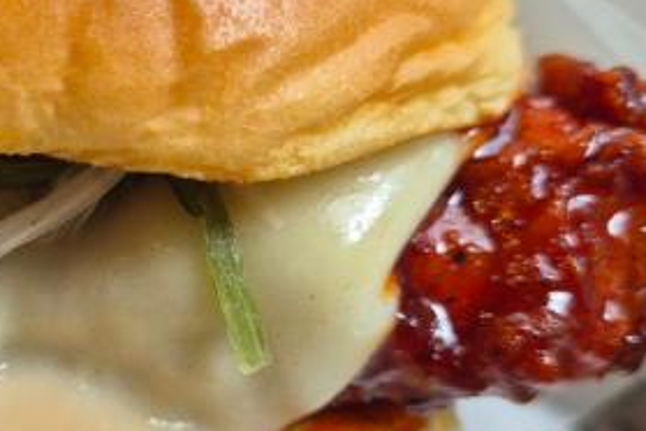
Camera distance of pixel (153, 256)?
Options: 93mm | 149mm | 59mm | 238mm
238mm
distance camera the scallion garnish at pixel (228, 274)
Options: 112mm | 235mm
235mm
distance the scallion garnish at pixel (228, 274) and the melted white cheese at pixel (107, 378)
20mm
Tell me the distance from the camera to the melted white cheese at pixel (107, 378).
Options: 997mm | 491mm | 242mm | 2024mm
242mm
What's the camera depth reading for pixel (640, 121)?
Options: 257mm | 382mm
257mm
If I'm looking through this camera, how far away is pixel (369, 45)?
Options: 442mm | 232mm
232mm
Estimate the camera's range to pixel (309, 369).
Options: 125mm | 461mm | 240mm
240mm
